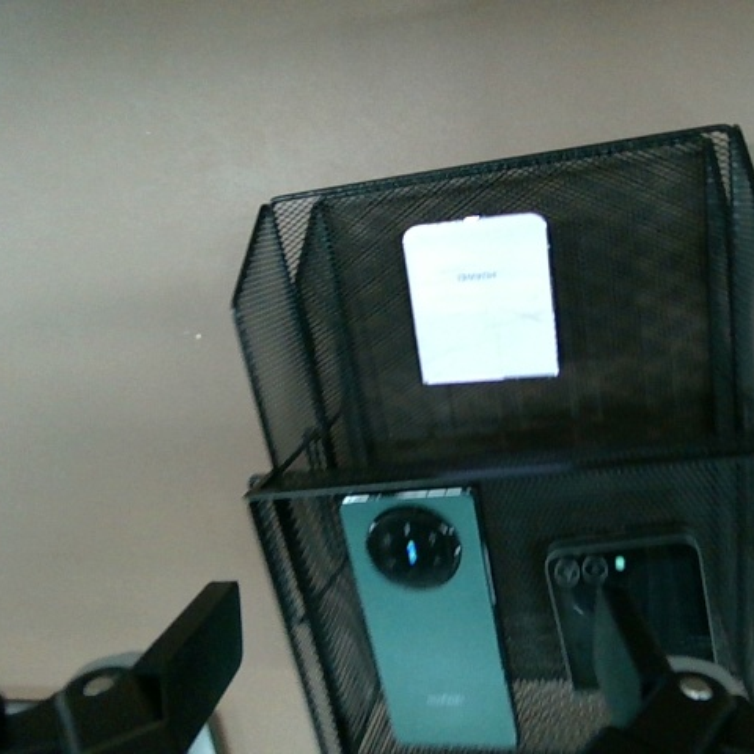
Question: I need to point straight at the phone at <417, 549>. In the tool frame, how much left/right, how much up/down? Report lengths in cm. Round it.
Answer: Move the gripper 1 centimetre to the left and 4 centimetres down.

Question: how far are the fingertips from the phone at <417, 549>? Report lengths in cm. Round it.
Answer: 14 centimetres in a straight line.

